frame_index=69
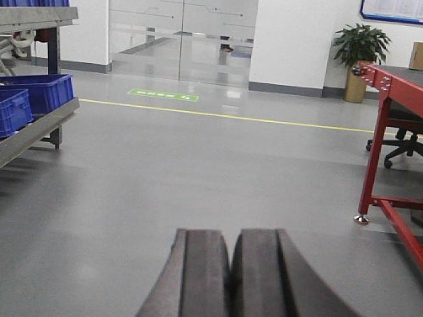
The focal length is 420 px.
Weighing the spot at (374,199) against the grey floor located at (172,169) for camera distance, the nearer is the spot at (374,199).
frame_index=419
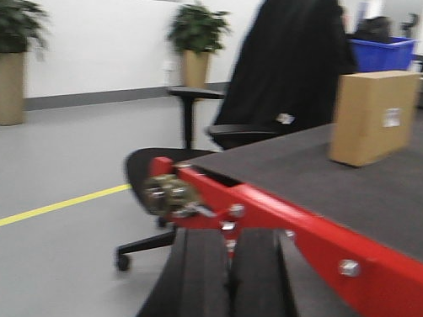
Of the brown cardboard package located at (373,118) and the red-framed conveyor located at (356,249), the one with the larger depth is the brown cardboard package.
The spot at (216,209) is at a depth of 2.1 ft.
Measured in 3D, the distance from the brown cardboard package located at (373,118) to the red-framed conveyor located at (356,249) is 1.1 ft.
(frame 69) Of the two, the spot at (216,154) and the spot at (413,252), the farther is the spot at (216,154).
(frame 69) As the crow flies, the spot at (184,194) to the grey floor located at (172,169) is 1.2 ft.
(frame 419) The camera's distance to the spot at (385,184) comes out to 2.2 ft.
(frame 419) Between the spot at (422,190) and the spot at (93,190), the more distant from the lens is the spot at (93,190).
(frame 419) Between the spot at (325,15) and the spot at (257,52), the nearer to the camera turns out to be the spot at (325,15).
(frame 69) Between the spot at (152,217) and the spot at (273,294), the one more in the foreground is the spot at (273,294).
